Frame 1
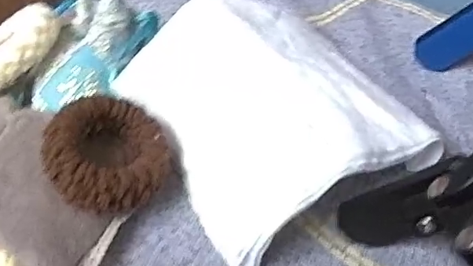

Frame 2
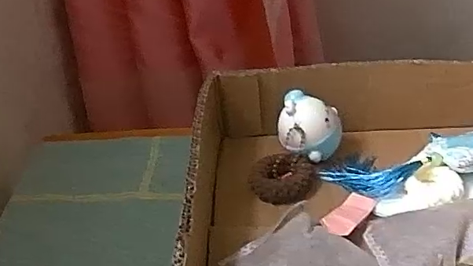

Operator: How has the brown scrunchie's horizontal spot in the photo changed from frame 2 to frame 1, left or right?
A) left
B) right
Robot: A
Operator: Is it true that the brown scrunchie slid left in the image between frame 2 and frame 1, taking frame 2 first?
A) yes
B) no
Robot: A
